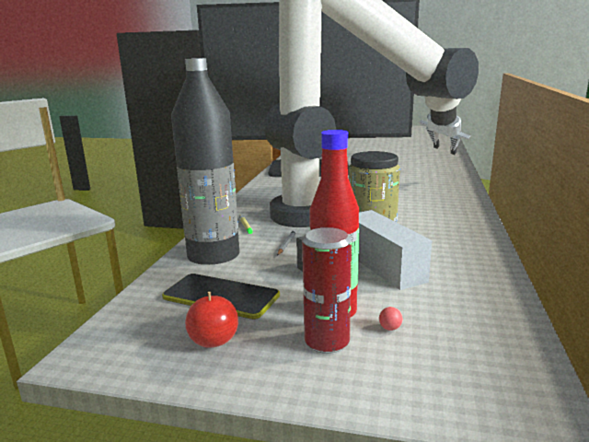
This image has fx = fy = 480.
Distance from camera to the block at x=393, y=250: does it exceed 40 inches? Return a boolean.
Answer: False
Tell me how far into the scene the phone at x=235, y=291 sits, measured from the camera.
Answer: About 26.0 inches.
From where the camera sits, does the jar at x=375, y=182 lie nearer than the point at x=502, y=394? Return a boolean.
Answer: False
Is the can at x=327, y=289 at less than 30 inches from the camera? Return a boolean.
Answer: True
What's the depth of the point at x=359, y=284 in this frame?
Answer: About 27.1 inches.
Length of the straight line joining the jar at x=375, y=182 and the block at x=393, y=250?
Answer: About 7.0 inches.
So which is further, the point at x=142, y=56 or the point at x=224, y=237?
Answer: The point at x=142, y=56.
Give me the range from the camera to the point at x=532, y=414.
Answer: About 17.4 inches.
